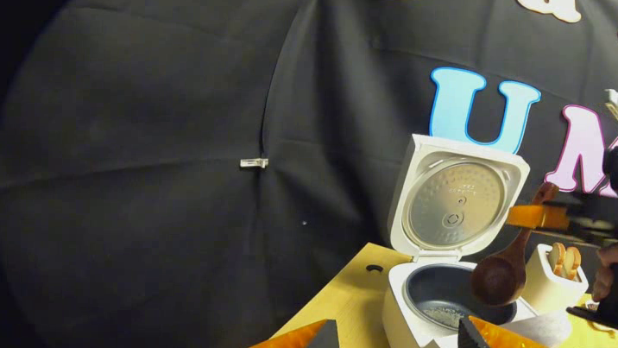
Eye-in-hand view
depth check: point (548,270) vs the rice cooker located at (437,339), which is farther Point (548,270).
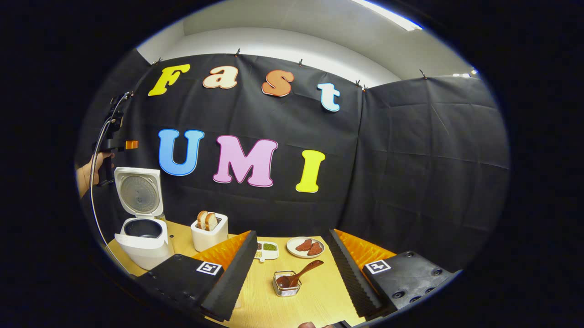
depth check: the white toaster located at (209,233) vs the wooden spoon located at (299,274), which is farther The white toaster.
